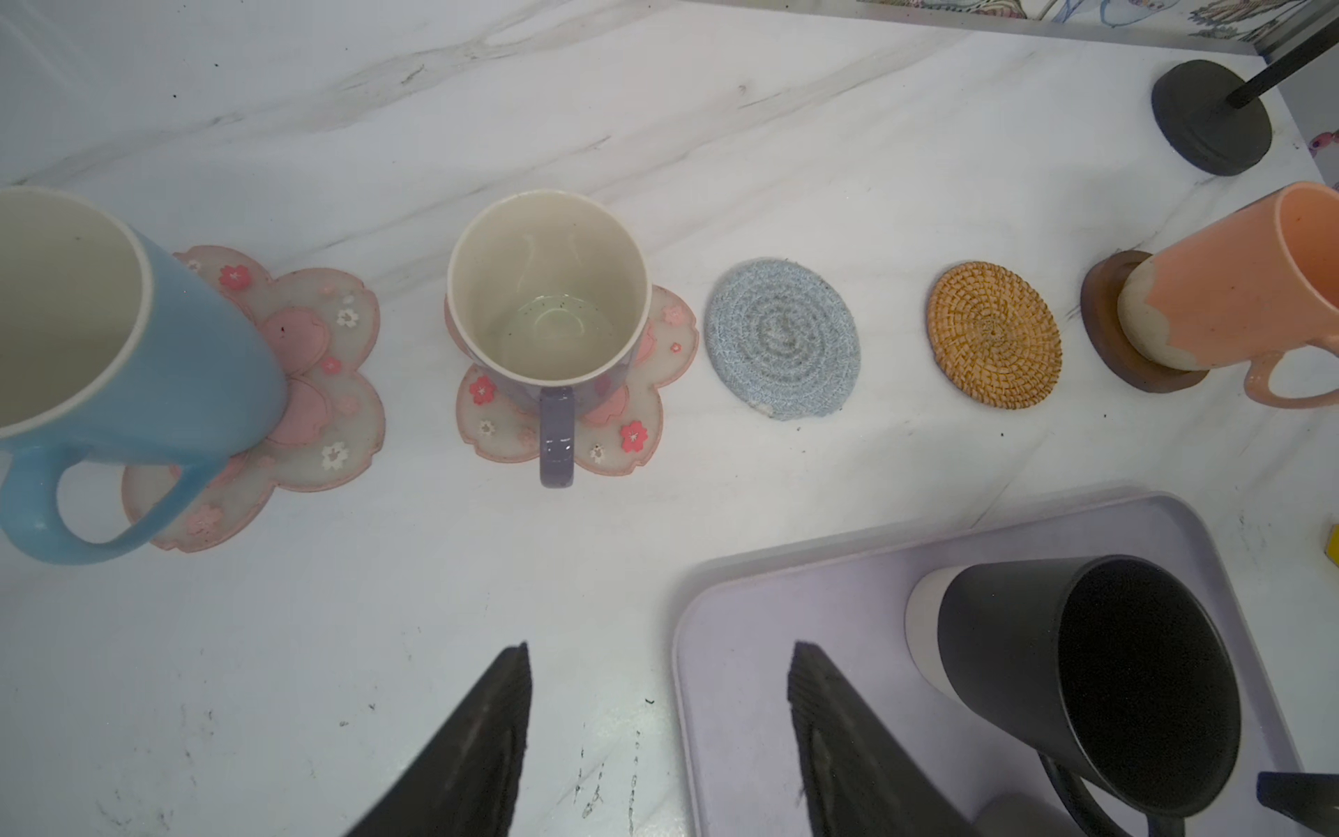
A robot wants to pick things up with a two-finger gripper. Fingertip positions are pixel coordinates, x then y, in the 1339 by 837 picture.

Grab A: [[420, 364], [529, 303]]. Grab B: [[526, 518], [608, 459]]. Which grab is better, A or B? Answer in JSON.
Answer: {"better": "A", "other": "off_balance"}

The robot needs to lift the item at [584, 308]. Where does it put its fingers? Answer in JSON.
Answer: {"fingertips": [[499, 416], [660, 320]]}

